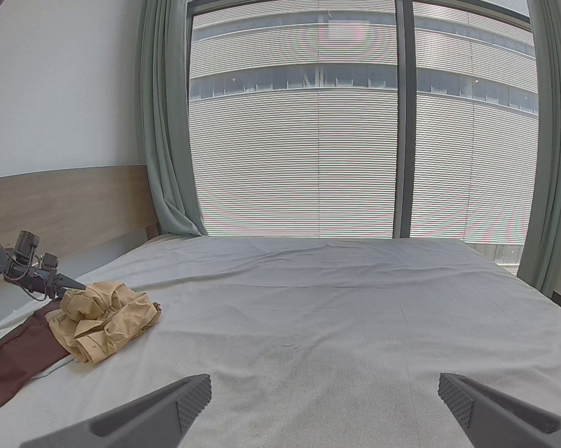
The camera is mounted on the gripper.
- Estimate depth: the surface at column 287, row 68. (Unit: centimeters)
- The depth is 140.9 cm.
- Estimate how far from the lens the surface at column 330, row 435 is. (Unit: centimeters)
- 27.5 cm.
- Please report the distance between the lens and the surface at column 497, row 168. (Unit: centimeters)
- I'd estimate 114.8 cm.
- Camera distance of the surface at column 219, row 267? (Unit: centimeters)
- Around 100.9 cm.
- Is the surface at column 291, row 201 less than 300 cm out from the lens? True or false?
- True
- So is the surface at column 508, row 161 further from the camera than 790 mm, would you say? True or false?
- True
